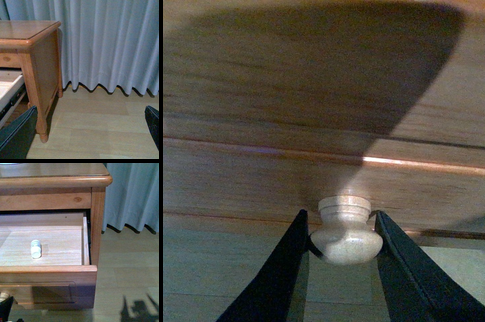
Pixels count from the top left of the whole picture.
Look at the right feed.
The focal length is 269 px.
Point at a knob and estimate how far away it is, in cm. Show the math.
Pixel: (345, 232)
Endpoints: (332, 197), (355, 264)
Apparent size = √((355 − 332)² + (264 − 197)²) = 71 px
True size ≈ 2.2 cm
Depth = focal length × true size ÷ apparent size = 269 × 2.2 ÷ 71 = 8.3 cm
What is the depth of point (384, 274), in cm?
8.7
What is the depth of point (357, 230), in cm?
7.8
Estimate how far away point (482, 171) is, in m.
0.073
